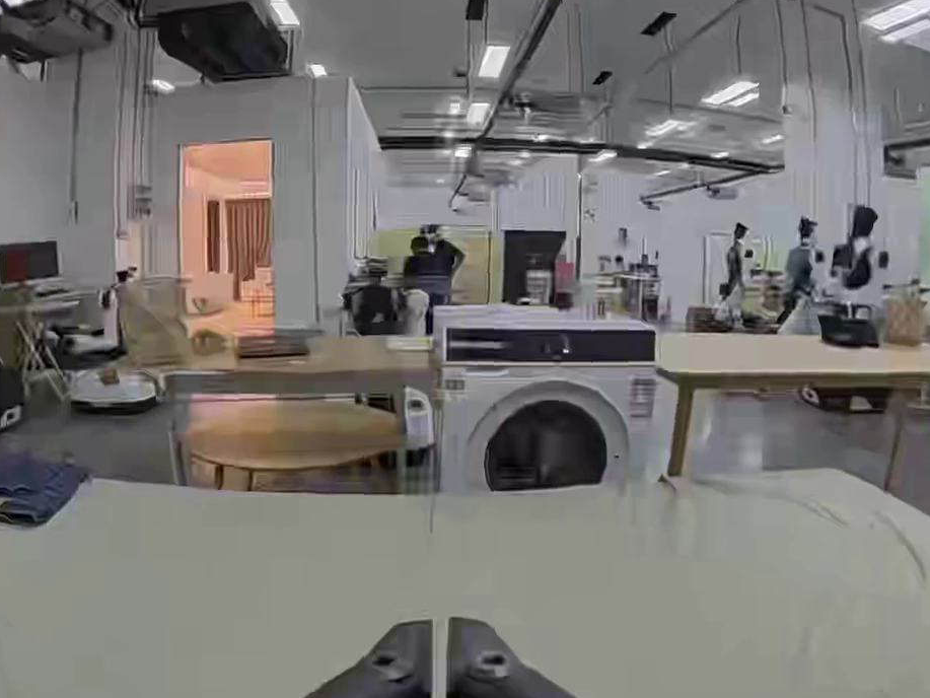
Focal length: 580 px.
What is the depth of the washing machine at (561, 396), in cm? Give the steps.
Physical size ≈ 58.3 cm
Edge pixels: (441, 399), (656, 394)
Size in pixels = √((656 − 441)² + (399 − 394)²) = 215 px
Distance = focal length × physical size / size in pixels = 580 × 58.3 / 215 = 157.3 cm
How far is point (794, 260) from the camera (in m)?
4.73
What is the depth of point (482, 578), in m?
0.78
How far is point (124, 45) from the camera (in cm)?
493.5
